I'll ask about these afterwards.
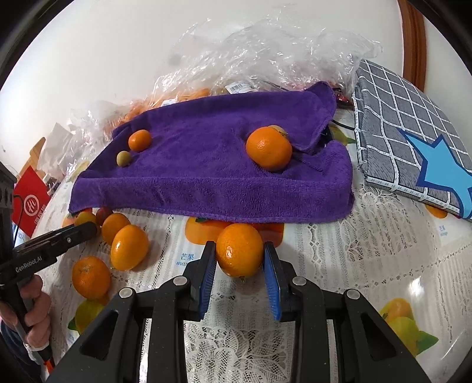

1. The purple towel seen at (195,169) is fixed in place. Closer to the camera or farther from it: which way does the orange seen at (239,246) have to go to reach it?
farther
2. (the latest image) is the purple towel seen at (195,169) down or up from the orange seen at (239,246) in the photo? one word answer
up
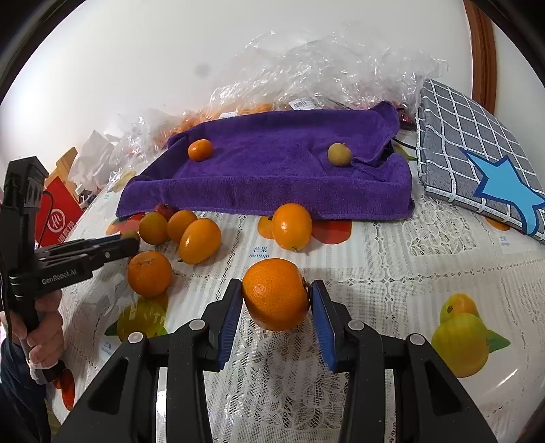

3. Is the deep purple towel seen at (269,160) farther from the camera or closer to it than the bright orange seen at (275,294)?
farther
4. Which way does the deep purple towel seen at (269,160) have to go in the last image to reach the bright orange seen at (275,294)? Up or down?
down
